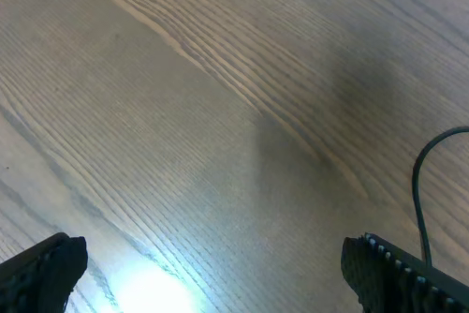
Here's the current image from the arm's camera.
jaw alignment to the pale glare located at (153,292)	left: 6.1 cm, then down: 19.1 cm
end effector to the pale glare located at (153,292) axial	13.3 cm
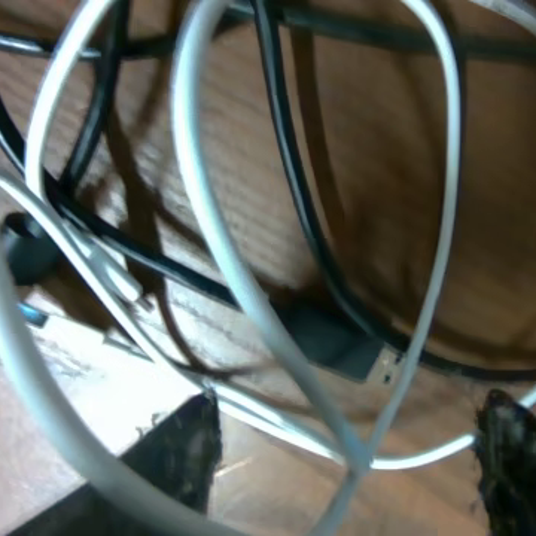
jaw alignment to the black plug located at (33,253)	left: 7.7 cm, then up: 2.3 cm
end effector to the black plug located at (33,253) axial	4.0 cm
